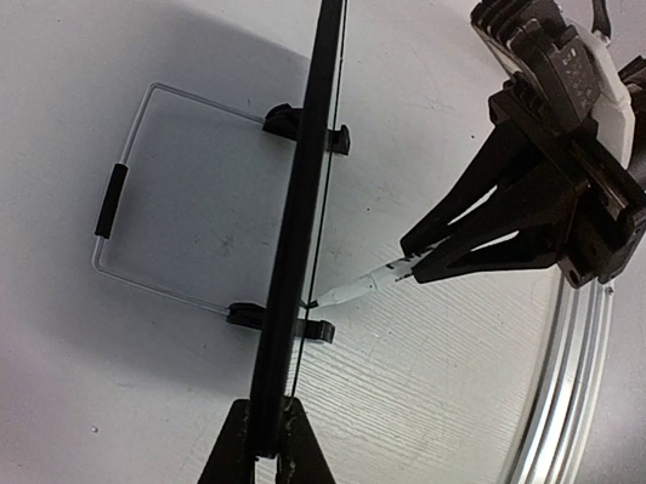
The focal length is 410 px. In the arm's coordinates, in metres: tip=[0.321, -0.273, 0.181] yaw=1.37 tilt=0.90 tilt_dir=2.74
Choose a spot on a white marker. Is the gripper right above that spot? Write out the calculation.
White marker: at (386, 275)
Spot straight below the gripper: (205, 390)
Gap right in the image ≈ 0.072 m
Gap up in the image ≈ 0.054 m
Image right, in the arm's axes = (cos(yaw), sin(yaw)) = (cos(1.37), sin(1.37)) = (0.199, 0.980)
Image up, in the arm's axes = (-sin(yaw), cos(yaw)) = (-0.980, 0.199)
Move = gap right × image right + gap up × image up = 0.072 × (0.199, 0.980) + 0.054 × (-0.980, 0.199) = (-0.039, 0.081) m
Goal = tip + move = (0.321, -0.273) + (-0.039, 0.081) = (0.282, -0.192) m
Length of the move = √((-0.039)² + 0.081²) = 0.090 m
Lined up (within 0.02 m)? 0.090 ≥ 0.02, so no
